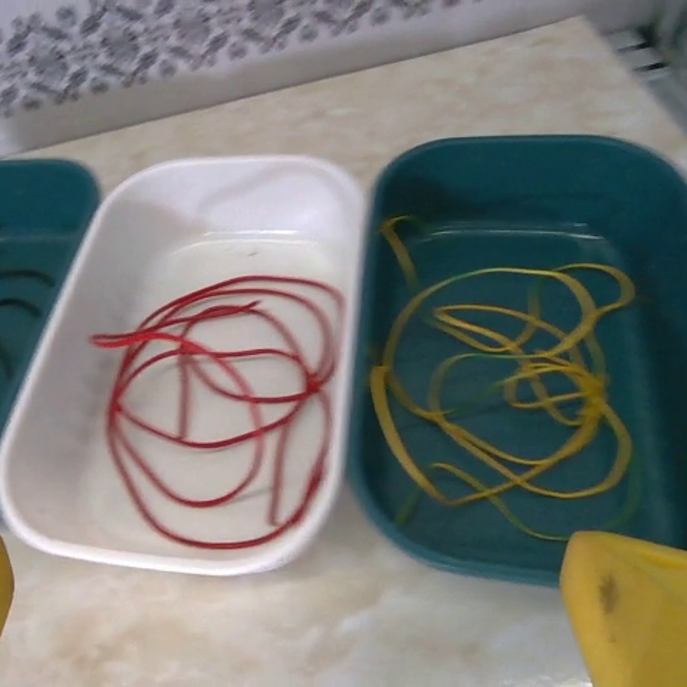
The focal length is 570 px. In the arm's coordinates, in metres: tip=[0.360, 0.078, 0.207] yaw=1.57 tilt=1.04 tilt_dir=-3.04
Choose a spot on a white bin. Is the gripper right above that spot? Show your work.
White bin: pixel (212, 193)
Where the gripper would land: (360, 661)
Offset right in the picture ≈ -0.073 m
Offset up in the picture ≈ 0.269 m
Picture right, in the arm's axes = (cos(yaw), sin(yaw)) = (cos(1.57), sin(1.57)) = (0.001, 1.000)
Picture up, in the arm's axes = (-sin(yaw), cos(yaw)) = (-1.000, 0.001)
Move = offset right × picture right + offset up × picture up = -0.073 × (0.001, 1.000) + 0.269 × (-1.000, 0.001) = (-0.269, -0.073) m
New position = tip + move = (0.360, 0.078) + (-0.269, -0.073) = (0.091, 0.005) m
Distance to move = √((-0.269)² + (-0.073)²) = 0.279 m
Lined up (within 0.02 m)? 0.279 ≥ 0.02, so no
